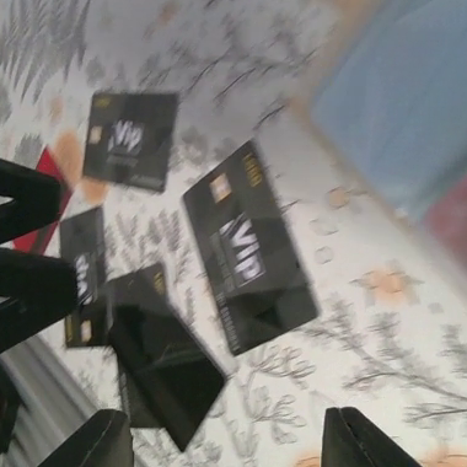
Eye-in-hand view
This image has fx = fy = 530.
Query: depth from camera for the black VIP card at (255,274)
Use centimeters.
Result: 23.4cm.
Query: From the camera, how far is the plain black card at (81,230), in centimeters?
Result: 33.6cm.
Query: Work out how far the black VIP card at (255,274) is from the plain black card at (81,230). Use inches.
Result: 5.8in.
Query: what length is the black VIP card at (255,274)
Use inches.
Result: 3.3in.
